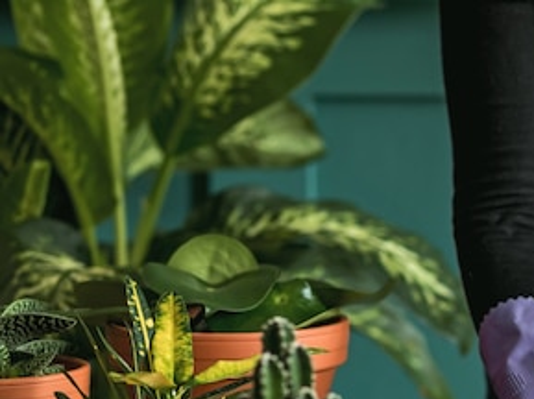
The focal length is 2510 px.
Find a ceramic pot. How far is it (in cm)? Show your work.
Location: (244, 348)
Edge pixels: (121, 353), (348, 335)
Apparent span = sqrt((348 - 121)**2 + (353 - 335)**2) = 228 px
Actual span ~ 20.4 cm
Distance = focal length * actual span / apparent span = 2510 * 20.4 / 228 = 224.6 cm
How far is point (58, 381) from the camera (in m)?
2.14
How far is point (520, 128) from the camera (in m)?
2.44
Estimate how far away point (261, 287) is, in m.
2.23
